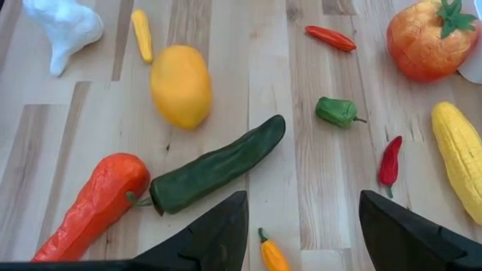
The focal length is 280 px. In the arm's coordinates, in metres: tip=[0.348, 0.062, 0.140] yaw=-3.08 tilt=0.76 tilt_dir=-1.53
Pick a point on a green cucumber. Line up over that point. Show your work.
Green cucumber: pixel (216, 168)
Where the gripper would land: (287, 242)
Offset right in the picture ≈ -0.060 m
Offset up in the picture ≈ 0.055 m
Picture right, in the arm's axes = (cos(yaw), sin(yaw)) = (cos(-3.08), sin(-3.08)) = (-0.998, -0.062)
Picture up, in the arm's axes = (-sin(yaw), cos(yaw)) = (0.062, -0.998)
Move = offset right * picture right + offset up * picture up = -0.060 * (-0.998, -0.062) + 0.055 * (0.062, -0.998) = (0.063, -0.051) m
Goal = tip + move = (0.348, 0.062) + (0.063, -0.051) = (0.411, 0.011) m
Length of the move = sqrt(0.063^2 + (-0.051)^2) = 0.081 m
Lined up already (within 0.02 m)? 0.081 >= 0.02, so no
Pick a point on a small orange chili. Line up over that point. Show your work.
Small orange chili: pixel (279, 262)
Where the gripper would land: (287, 242)
Offset right in the picture ≈ -0.007 m
Offset up in the picture ≈ -0.017 m
Picture right, in the arm's axes = (cos(yaw), sin(yaw)) = (cos(-3.08), sin(-3.08)) = (-0.998, -0.062)
Picture up, in the arm's axes = (-sin(yaw), cos(yaw)) = (0.062, -0.998)
Move = offset right * picture right + offset up * picture up = -0.007 * (-0.998, -0.062) + (-0.017) * (0.062, -0.998) = (0.006, 0.017) m
Goal = tip + move = (0.348, 0.062) + (0.006, 0.017) = (0.354, 0.079) m
Length of the move = sqrt(0.006^2 + 0.017^2) = 0.018 m
Lined up already (within 0.02 m)? 0.018 < 0.02, so yes
